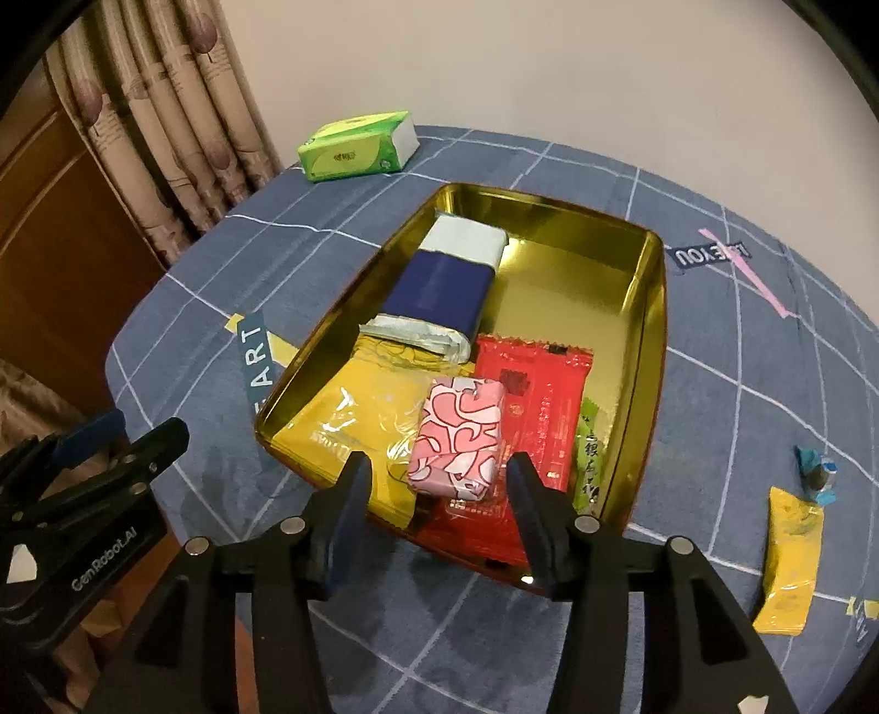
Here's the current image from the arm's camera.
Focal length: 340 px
deeper of the green packet @ column 588, row 455 and the blue-and-white pack @ column 439, row 285: the blue-and-white pack
proximity winner the red packet @ column 538, row 395 vs the pink patterned packet @ column 457, row 439: the pink patterned packet
the pink patterned packet @ column 457, row 439 longest visible dimension: 49 mm
measured depth of the yellow pouch @ column 352, row 407: 152 mm
the pink patterned packet @ column 457, row 439 width: 33 mm
